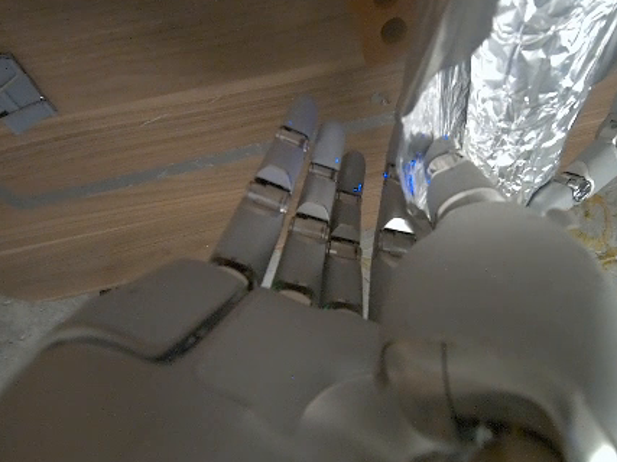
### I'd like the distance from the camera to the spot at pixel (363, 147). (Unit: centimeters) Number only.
40.5

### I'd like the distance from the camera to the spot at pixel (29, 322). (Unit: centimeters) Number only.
66.2

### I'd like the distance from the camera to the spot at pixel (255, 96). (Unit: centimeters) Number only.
32.9

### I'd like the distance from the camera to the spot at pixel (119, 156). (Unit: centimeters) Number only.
38.4

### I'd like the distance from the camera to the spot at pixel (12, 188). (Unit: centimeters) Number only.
41.1

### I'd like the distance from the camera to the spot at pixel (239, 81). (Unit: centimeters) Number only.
31.5

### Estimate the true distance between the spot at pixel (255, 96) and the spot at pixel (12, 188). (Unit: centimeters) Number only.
28.2

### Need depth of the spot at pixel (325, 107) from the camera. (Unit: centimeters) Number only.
34.5

